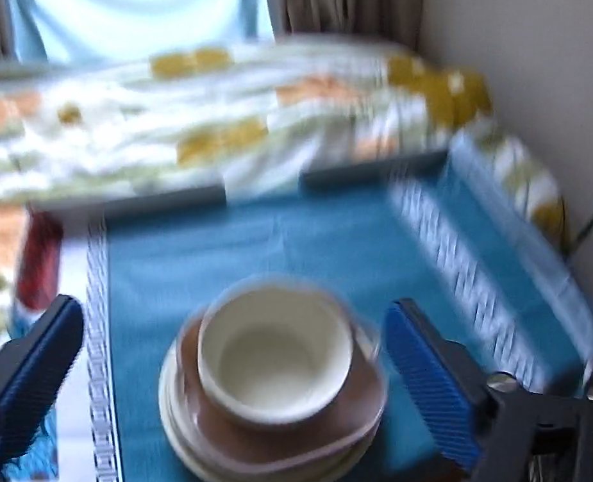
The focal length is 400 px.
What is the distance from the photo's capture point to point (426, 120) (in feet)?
3.23

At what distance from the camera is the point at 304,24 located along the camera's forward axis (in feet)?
4.61

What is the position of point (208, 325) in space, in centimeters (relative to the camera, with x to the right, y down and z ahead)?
(-6.5, 6.4, 28.7)

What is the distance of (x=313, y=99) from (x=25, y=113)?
83.0 centimetres

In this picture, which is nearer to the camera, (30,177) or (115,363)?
(115,363)

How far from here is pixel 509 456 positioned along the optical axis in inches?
2.28

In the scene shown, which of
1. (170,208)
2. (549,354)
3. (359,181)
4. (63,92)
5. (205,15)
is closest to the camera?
(549,354)

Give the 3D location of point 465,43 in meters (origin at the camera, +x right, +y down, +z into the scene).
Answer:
(0.647, -0.689, 1.226)

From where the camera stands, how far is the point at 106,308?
1.314 feet

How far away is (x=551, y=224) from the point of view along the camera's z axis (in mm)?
829

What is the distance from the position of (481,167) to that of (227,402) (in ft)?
1.58

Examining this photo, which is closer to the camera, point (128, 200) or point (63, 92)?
point (128, 200)

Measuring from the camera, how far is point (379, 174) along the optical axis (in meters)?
0.59

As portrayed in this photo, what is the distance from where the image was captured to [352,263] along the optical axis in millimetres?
482

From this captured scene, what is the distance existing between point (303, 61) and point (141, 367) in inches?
42.50

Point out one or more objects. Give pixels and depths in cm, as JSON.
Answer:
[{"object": "teal-clothed table", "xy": [249, 249], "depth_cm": 48.0}, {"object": "cream round bowl", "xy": [275, 356], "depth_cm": 32.8}, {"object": "brown bowl", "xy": [278, 447], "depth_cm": 25.7}]

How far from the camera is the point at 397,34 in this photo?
143.6cm

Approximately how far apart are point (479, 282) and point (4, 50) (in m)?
1.63
